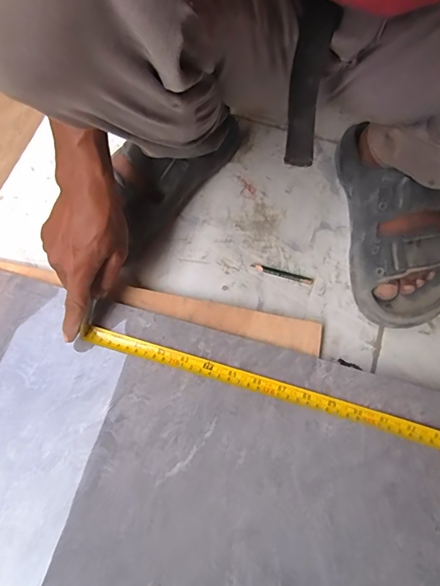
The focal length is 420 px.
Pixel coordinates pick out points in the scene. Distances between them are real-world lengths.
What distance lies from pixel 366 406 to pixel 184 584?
23.2 cm

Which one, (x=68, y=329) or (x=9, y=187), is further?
(x=9, y=187)

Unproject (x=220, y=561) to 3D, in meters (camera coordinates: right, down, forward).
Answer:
(-0.001, 0.236, 0.375)

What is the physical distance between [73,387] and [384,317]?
1.076 ft

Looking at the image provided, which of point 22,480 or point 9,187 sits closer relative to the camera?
point 22,480

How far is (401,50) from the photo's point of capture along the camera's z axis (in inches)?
12.80

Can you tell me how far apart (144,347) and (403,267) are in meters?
0.283

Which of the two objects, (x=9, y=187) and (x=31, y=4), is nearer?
(x=31, y=4)

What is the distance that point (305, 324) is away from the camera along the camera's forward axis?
18.43 inches

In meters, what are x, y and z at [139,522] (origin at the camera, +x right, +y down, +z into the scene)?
(-0.074, 0.209, 0.383)

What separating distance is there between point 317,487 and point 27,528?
26.7 cm

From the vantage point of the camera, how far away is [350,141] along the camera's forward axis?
1.795ft

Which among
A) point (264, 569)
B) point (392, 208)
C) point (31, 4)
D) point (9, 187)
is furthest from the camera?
point (9, 187)

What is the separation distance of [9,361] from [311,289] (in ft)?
1.120

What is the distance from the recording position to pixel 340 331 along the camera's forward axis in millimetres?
485

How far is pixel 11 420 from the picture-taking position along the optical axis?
1.333 ft

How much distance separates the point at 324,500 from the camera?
1.304 ft

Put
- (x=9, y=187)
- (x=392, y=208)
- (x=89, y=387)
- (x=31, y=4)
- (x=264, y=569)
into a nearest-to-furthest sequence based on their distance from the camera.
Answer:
1. (x=31, y=4)
2. (x=264, y=569)
3. (x=89, y=387)
4. (x=392, y=208)
5. (x=9, y=187)

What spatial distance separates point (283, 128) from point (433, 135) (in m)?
0.248

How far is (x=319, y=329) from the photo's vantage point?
46.7 cm

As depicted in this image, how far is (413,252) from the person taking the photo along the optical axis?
0.463 metres

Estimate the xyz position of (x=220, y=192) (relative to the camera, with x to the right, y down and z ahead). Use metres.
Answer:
(-0.001, -0.130, 0.545)

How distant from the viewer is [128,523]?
38.2 cm
